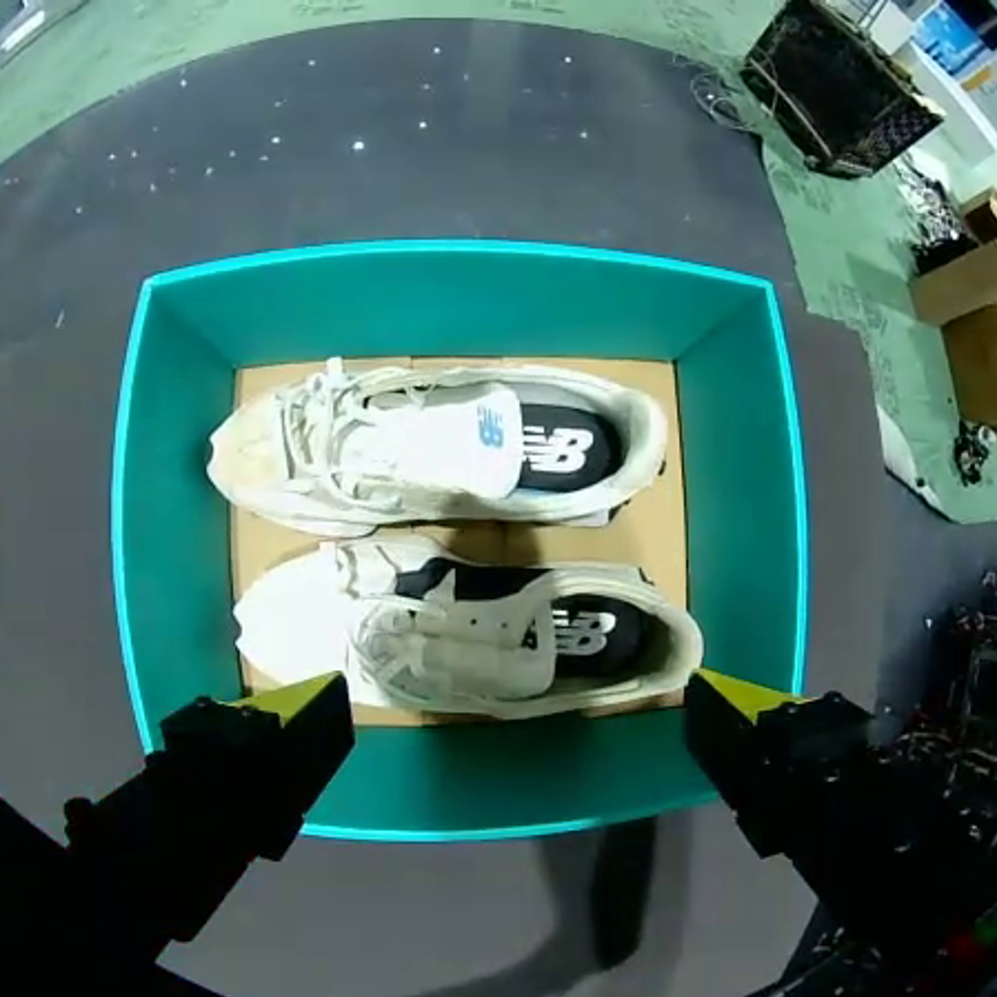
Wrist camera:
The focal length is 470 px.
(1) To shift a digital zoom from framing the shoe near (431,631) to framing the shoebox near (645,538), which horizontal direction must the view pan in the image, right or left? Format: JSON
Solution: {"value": "right"}
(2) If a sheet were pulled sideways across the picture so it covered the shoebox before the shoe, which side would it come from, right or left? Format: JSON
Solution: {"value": "right"}
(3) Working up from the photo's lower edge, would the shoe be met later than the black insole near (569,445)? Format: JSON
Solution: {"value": "no"}
